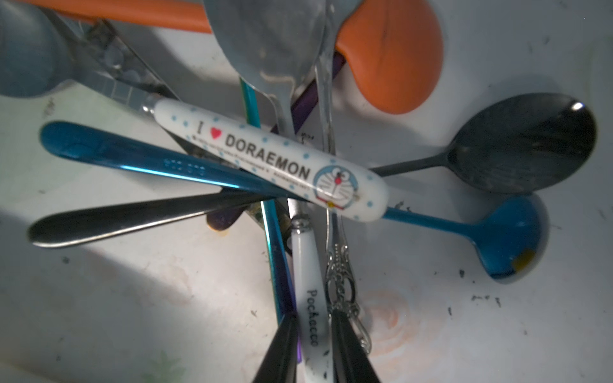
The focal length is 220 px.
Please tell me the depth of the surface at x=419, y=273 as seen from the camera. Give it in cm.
~10.9 centimeters
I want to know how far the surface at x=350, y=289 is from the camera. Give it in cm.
~10.5 centimeters
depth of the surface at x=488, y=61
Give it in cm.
~9.8 centimeters
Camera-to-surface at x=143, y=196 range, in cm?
~9.7 centimeters
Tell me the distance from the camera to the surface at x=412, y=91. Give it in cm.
~8.7 centimeters
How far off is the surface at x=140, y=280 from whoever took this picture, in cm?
~10.2 centimeters
